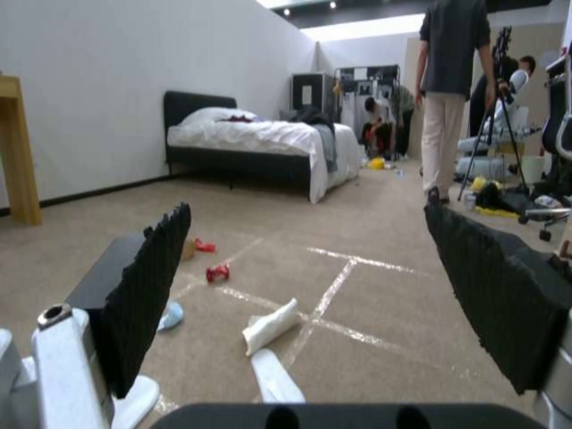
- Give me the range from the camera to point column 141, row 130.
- The depth is 10.9 ft.
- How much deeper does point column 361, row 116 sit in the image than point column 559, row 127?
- Around 12.8 ft, I think.
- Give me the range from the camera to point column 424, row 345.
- I'd estimate 3.4 ft.
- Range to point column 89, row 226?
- Looks like 7.0 ft.
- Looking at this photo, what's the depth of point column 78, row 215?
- Somewhere near 7.7 ft.
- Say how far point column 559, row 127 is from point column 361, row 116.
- Roughly 13.3 ft.
